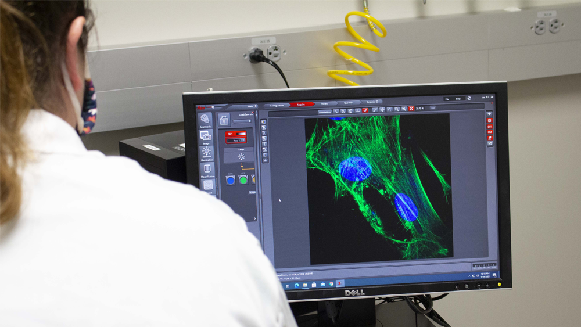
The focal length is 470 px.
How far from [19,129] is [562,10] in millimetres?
1918

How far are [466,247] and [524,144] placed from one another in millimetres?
1253

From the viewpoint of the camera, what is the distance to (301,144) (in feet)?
2.76

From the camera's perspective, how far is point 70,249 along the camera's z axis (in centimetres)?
36

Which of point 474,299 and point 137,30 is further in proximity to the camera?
point 474,299

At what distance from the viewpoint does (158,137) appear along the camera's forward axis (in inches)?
42.3

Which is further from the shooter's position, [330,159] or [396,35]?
[396,35]

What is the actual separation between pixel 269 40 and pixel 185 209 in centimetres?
114

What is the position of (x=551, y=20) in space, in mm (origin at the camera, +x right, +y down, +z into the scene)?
(974, -533, 1740)

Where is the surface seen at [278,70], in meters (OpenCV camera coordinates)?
(-0.04, -0.29, 1.43)

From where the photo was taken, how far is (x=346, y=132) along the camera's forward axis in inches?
33.1

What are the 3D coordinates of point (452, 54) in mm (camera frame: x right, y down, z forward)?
(580, -389, 1673)

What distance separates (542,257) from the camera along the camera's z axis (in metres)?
1.97

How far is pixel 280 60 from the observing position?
151 cm

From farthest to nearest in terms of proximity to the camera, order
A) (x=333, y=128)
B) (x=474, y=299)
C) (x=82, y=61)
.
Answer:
1. (x=474, y=299)
2. (x=333, y=128)
3. (x=82, y=61)

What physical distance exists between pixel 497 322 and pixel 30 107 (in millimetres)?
2006

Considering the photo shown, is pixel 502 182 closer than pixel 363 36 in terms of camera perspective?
Yes

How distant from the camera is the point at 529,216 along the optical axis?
1935 millimetres

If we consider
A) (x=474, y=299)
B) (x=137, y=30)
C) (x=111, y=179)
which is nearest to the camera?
(x=111, y=179)

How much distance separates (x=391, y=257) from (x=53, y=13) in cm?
66

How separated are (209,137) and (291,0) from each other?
3.10ft

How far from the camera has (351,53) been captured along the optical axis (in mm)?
1576

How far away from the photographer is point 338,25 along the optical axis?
162cm
